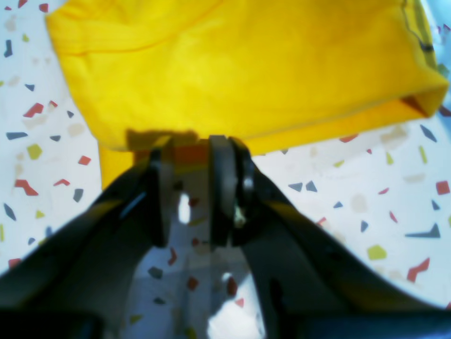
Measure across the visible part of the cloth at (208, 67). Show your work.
Actual size ≈ 27.3 cm
Endpoints: (72, 96), (427, 22)
Apparent size = √((427 − 72)² + (96 − 22)²) = 363 px
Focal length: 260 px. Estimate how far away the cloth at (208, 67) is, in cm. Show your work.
Depth = focal length × actual size / apparent size = 260 × 27.3 / 363 = 19.6 cm
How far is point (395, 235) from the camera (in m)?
0.18
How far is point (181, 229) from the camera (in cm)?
18.1
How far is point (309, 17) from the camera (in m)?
0.18
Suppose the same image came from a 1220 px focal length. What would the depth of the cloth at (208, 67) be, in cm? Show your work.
Depth = focal length × actual size / apparent size = 1220 × 27.3 / 363 = 91.8 cm
